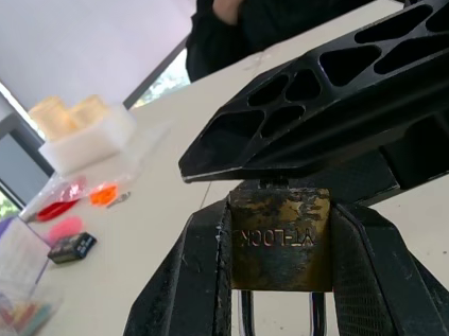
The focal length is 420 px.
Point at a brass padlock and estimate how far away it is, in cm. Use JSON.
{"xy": [279, 224], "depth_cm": 9.2}
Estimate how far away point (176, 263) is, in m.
0.07
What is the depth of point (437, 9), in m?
0.09
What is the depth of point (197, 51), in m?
0.92
